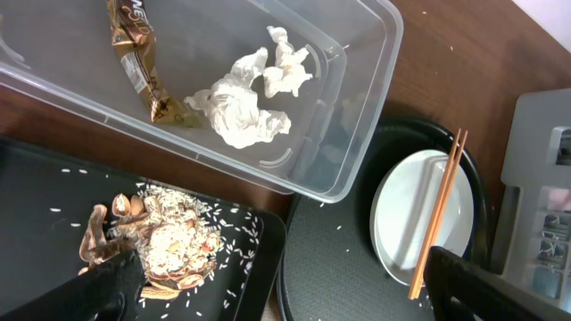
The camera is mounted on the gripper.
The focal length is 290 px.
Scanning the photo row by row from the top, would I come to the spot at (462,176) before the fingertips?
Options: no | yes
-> yes
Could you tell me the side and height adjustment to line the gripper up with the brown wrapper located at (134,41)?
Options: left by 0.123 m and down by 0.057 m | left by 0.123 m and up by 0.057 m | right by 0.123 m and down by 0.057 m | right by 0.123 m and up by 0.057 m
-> left by 0.123 m and up by 0.057 m
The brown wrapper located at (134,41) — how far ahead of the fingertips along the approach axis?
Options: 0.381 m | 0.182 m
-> 0.182 m
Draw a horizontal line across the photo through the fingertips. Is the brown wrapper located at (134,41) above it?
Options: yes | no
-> yes
